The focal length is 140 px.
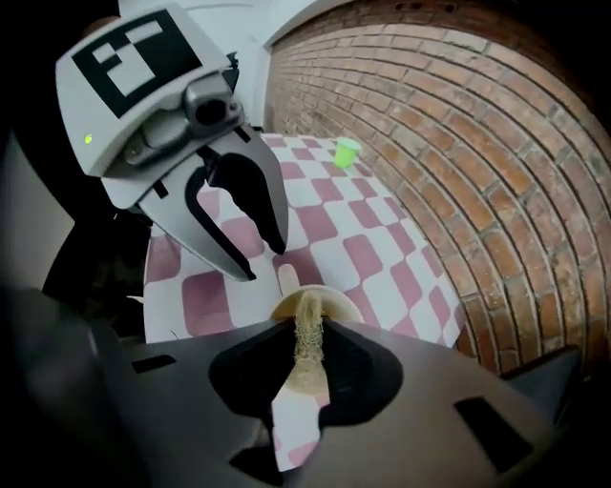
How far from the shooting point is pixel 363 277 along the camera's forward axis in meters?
0.24

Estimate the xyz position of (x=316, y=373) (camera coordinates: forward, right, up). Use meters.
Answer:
(0.086, 0.006, -0.093)

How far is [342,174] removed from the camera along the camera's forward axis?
0.40m

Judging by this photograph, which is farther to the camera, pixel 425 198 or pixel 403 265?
pixel 425 198

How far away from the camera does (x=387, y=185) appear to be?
42.2 centimetres

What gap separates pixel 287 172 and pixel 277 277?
11.11 inches

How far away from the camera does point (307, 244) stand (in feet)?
0.83

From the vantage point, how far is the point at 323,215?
298 mm

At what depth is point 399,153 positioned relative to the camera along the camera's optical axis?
0.35 meters

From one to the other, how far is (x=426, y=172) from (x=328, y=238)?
33.3 cm

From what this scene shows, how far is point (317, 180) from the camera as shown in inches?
14.17

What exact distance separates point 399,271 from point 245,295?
29.0cm

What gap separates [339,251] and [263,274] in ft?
0.45

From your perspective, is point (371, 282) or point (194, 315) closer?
point (194, 315)

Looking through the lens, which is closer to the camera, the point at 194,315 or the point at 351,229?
the point at 194,315

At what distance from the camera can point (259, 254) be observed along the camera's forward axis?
0.23 metres

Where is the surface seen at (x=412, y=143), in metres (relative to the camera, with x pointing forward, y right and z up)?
(0.301, 0.294, 0.290)

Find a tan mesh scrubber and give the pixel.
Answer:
(307, 349)
